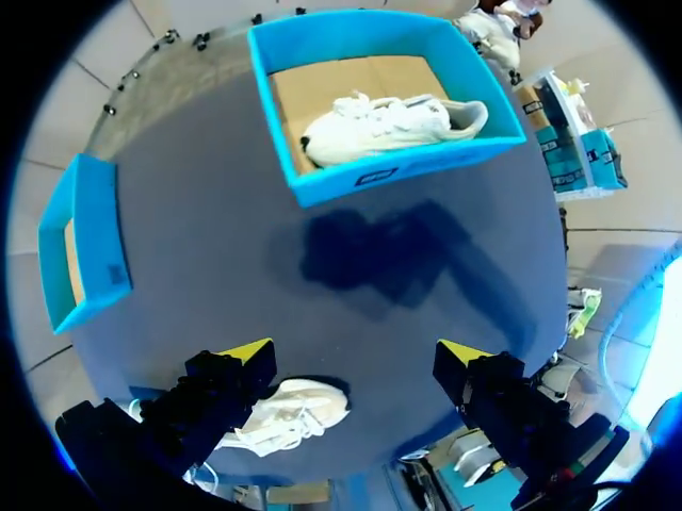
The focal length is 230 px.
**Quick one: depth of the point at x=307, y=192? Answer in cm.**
23.8

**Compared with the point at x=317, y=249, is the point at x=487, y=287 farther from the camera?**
yep

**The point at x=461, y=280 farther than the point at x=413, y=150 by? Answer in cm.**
17.8

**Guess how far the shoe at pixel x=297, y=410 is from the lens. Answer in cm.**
29.0

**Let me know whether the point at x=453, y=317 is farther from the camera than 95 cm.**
nope

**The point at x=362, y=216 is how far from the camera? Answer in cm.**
35.4

